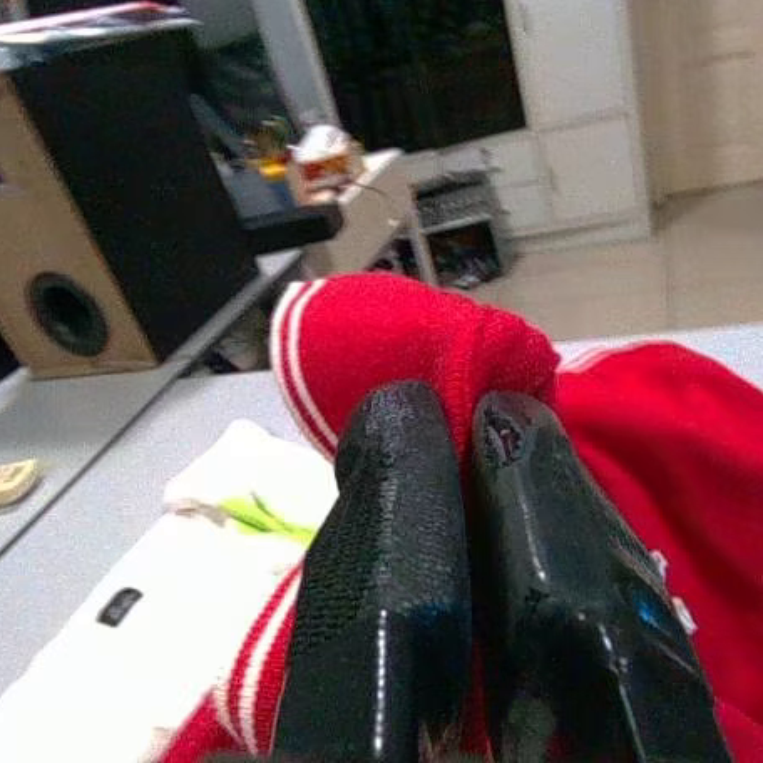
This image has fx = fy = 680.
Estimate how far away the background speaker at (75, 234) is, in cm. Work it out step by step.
Physical span ≈ 33.2 cm
Edge pixels: (20, 69), (120, 369)
Apparent span = sqrt((120 - 20)^2 + (369 - 69)^2) = 316 px
Depth = focal length * physical span / apparent span = 680 * 33.2 / 316 = 71.4 cm
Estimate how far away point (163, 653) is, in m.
0.39
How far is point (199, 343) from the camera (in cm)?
81.8
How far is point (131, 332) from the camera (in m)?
0.77
